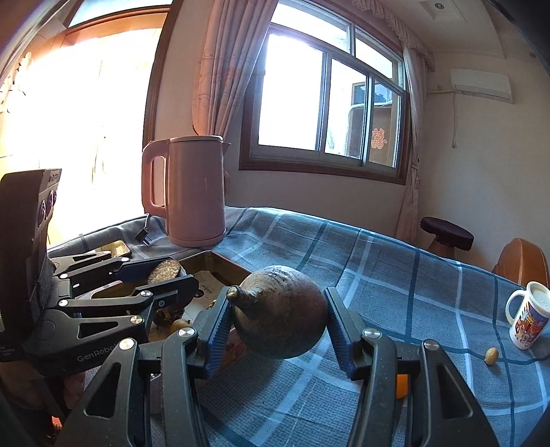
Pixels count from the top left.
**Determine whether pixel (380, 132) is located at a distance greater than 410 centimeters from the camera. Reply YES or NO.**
NO

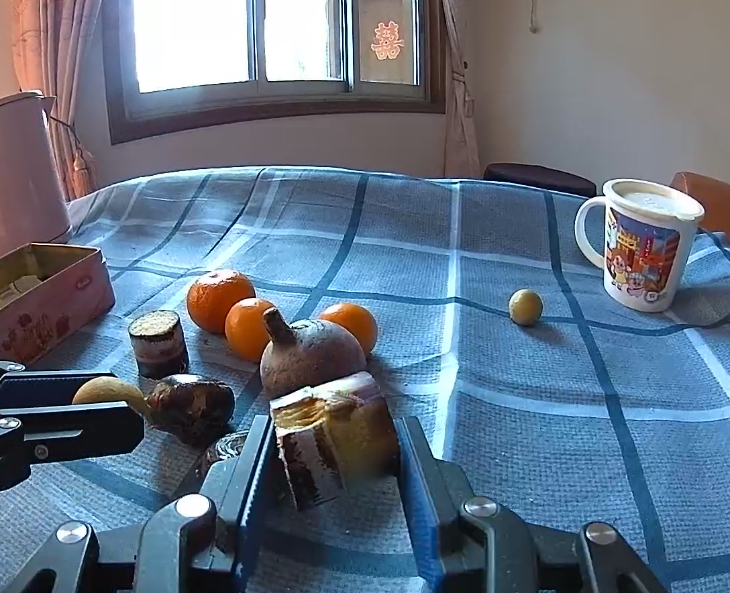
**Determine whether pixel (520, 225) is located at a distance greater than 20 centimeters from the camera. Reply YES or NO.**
YES

